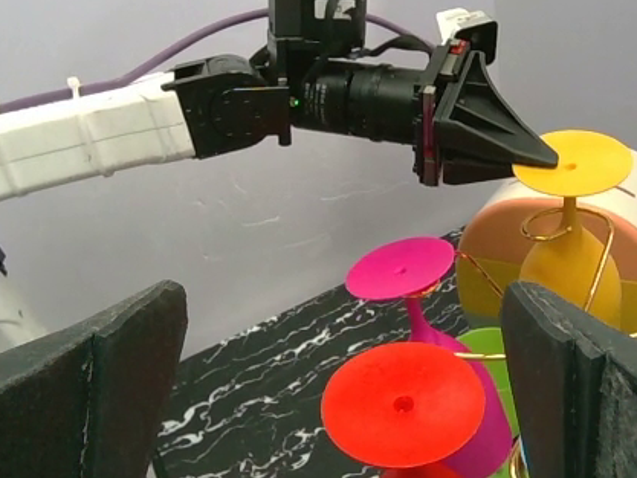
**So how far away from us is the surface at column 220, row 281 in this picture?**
92.4 centimetres.

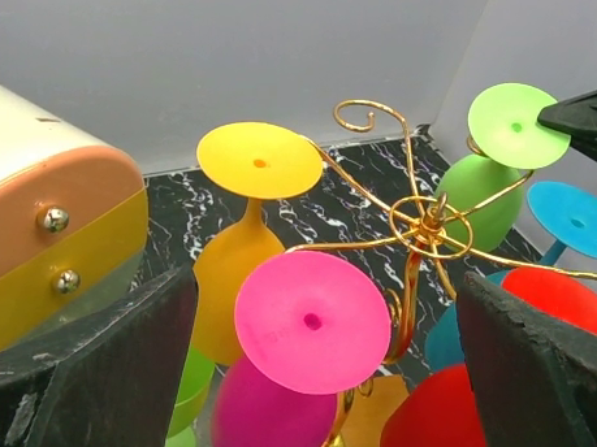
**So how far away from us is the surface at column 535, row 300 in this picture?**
25.7 centimetres.

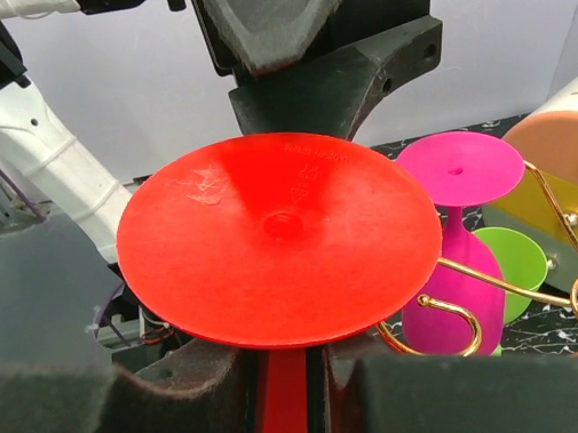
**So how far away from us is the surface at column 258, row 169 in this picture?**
12.3 centimetres.

